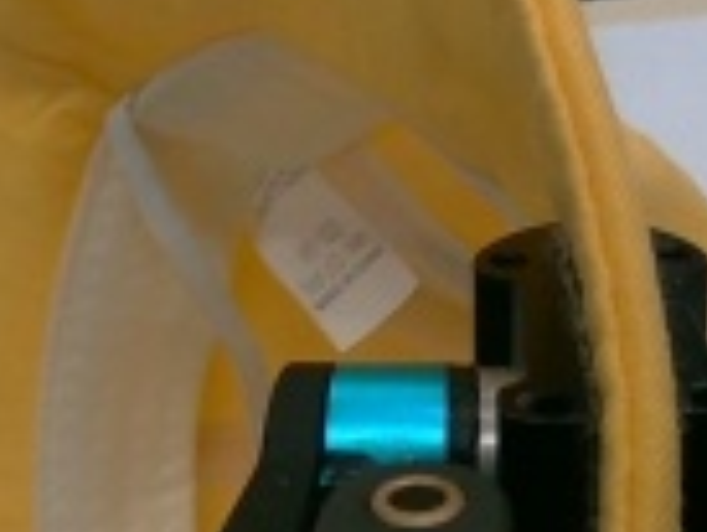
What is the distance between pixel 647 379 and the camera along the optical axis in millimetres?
79

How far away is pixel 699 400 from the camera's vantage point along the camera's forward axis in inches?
3.39

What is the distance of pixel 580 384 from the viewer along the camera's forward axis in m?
0.088

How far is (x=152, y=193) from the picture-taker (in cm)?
19.5

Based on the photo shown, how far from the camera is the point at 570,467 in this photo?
0.084 metres

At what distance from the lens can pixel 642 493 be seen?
77 millimetres

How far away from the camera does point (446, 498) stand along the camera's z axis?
0.075m

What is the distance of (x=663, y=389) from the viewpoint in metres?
0.080

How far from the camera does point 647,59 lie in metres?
0.421
